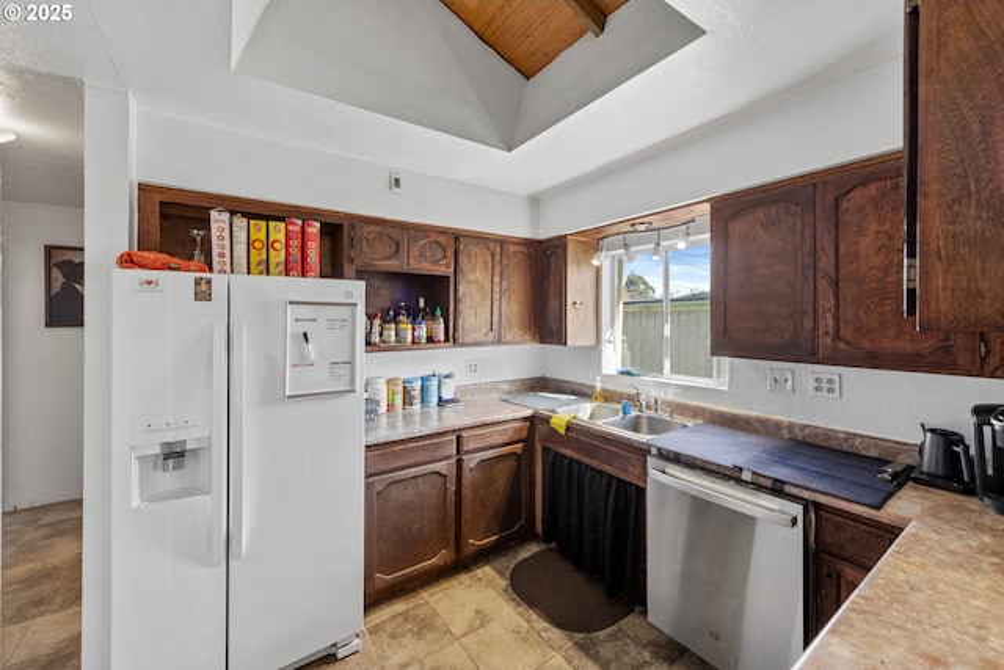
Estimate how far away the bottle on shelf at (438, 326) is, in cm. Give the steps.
Endpoints: (438, 305), (438, 343)
Physical size ≈ 24.7 cm
Size in pixels = 343 - 305 = 38 px
Focal length ≈ 410 px
Depth = focal length · physical size / size in pixels = 410 · 24.7 / 38 = 266.5 cm
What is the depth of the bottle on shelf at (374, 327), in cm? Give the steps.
Endpoints: (374, 312), (374, 346)
Physical size ≈ 20.8 cm
Size in pixels = 346 - 312 = 34 px
Depth = focal length · physical size / size in pixels = 410 · 20.8 / 34 = 250.8 cm
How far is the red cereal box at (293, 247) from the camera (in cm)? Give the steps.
Endpoints: (294, 218), (293, 276)
Physical size ≈ 28.8 cm
Size in pixels = √((294 - 293)² + (276 - 218)²) = 58 px
Depth = focal length · physical size / size in pixels = 410 · 28.8 / 58 = 203.6 cm
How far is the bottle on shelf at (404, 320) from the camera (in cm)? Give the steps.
Endpoints: (404, 302), (404, 344)
Physical size ≈ 26.5 cm
Size in pixels = 344 - 302 = 42 px
Depth = focal length · physical size / size in pixels = 410 · 26.5 / 42 = 258.7 cm
